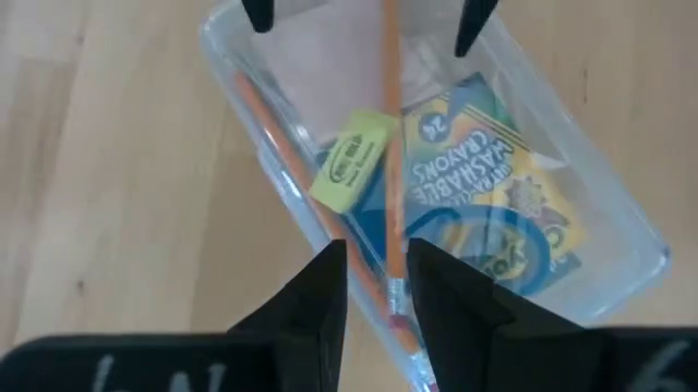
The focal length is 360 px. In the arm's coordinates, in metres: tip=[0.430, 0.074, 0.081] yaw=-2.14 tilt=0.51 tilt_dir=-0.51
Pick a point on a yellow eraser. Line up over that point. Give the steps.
Yellow eraser: pixel (364, 136)
Spot straight below the gripper: (370, 255)
Error right in the image ≈ -0.004 m
Error up in the image ≈ 0.059 m
Image right, in the arm's axes = (cos(yaw), sin(yaw)) = (cos(-2.14), sin(-2.14)) = (-0.539, -0.842)
Image up, in the arm's axes = (-sin(yaw), cos(yaw)) = (0.842, -0.539)
Move = error right · image right + error up · image up = -0.004 · (-0.539, -0.842) + 0.059 · (0.842, -0.539) = (0.052, -0.028) m
Goal = tip + move = (0.430, 0.074) + (0.052, -0.028) = (0.482, 0.046) m
Distance to move = √(0.052² + (-0.028)²) = 0.059 m
Lined up before the move (within 0.02 m)? 0.059 ≥ 0.02, so no
